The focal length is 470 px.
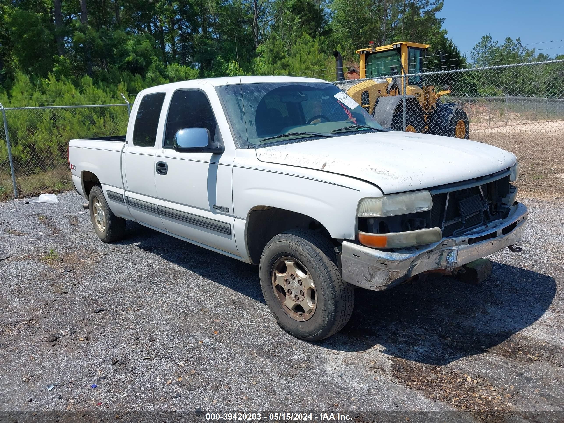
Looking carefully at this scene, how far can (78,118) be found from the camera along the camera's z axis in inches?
542

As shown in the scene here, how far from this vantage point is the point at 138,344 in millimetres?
3684

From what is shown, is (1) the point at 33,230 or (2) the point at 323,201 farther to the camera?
(1) the point at 33,230

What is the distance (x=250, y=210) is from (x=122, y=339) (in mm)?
1469

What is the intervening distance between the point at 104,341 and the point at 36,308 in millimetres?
1157

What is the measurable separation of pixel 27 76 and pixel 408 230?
19288 millimetres

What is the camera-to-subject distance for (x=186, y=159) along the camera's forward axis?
4.34 meters

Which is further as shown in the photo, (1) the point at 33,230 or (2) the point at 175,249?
(1) the point at 33,230

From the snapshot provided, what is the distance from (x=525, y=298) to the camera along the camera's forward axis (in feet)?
13.8

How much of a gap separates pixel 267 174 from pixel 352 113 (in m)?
1.51

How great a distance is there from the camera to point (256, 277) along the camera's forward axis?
503 centimetres

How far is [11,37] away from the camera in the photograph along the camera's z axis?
21.7 meters

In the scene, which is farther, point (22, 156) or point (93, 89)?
point (93, 89)

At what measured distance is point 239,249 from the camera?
402cm

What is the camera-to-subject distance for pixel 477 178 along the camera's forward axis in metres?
3.41

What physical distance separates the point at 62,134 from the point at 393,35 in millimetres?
34014

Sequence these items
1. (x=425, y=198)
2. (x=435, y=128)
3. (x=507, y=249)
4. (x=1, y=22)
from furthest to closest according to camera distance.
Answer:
(x=1, y=22) → (x=435, y=128) → (x=507, y=249) → (x=425, y=198)

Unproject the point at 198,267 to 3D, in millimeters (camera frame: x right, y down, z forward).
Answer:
(-978, 652, 5441)

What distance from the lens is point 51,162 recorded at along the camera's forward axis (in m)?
13.1

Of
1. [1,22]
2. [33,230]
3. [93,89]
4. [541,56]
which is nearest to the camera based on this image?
[33,230]

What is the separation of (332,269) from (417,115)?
9.62 meters

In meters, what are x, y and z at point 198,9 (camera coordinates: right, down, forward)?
(-5.36, -12.93, 29.83)

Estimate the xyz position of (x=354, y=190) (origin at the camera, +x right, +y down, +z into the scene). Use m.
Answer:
(0.46, -0.13, 2.99)
